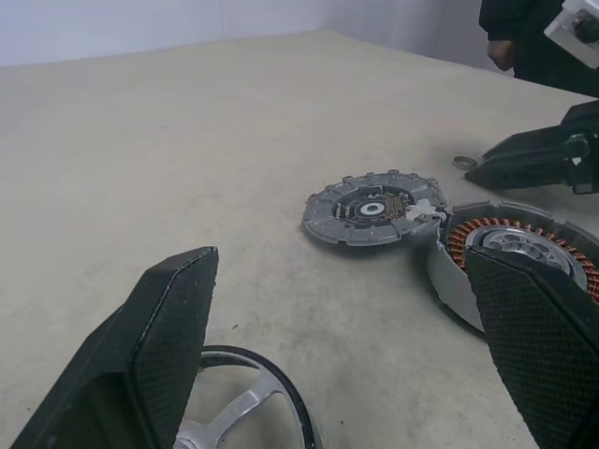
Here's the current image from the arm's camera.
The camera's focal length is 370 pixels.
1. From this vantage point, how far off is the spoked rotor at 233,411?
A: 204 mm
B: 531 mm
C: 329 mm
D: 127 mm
D: 127 mm
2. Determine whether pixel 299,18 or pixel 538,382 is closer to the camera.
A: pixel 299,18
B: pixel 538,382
B: pixel 538,382
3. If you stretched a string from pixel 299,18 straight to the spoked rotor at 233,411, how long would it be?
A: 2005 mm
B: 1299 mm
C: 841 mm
C: 841 mm
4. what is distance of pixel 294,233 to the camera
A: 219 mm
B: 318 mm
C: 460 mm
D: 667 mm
A: 219 mm
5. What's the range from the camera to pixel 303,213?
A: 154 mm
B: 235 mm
B: 235 mm
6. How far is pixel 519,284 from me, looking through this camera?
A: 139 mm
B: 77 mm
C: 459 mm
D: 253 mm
B: 77 mm
